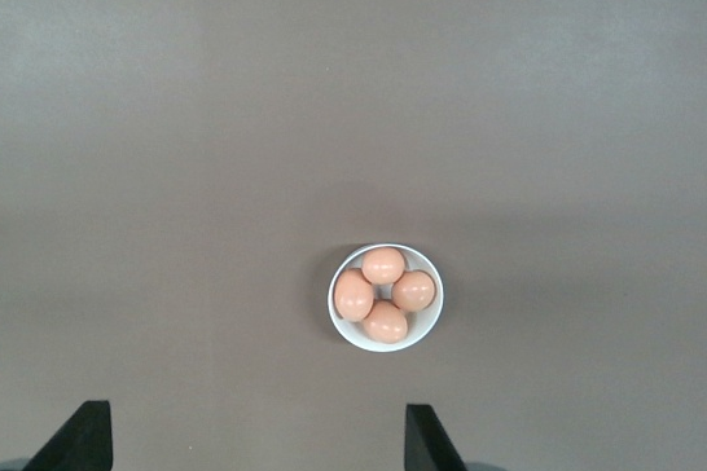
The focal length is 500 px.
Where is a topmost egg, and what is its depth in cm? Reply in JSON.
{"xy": [383, 263], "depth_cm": 50.5}
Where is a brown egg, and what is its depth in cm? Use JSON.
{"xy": [415, 289], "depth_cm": 50.8}
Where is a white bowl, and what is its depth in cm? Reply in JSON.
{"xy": [420, 321], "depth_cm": 52.8}
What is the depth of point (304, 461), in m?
0.613
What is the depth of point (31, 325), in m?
0.570
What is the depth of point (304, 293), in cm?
56.1
